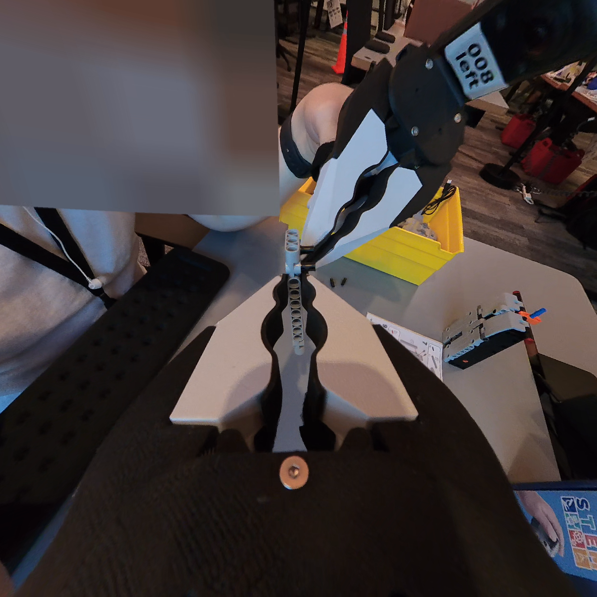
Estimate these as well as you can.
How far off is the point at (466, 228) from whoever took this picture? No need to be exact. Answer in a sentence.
Looking through the camera, the point at (466, 228) is about 198 cm away.
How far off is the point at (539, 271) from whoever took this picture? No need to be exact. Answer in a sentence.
Looking through the camera, the point at (539, 271) is about 56 cm away.
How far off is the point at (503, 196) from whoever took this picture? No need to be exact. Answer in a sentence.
Looking through the camera, the point at (503, 196) is about 243 cm away.
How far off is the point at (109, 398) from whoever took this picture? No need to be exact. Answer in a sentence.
Looking through the camera, the point at (109, 398) is about 25 cm away.
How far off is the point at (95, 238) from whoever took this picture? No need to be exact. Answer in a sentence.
Looking through the camera, the point at (95, 238) is about 29 cm away.
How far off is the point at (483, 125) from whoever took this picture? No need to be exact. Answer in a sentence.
Looking through the camera, the point at (483, 125) is about 373 cm away.
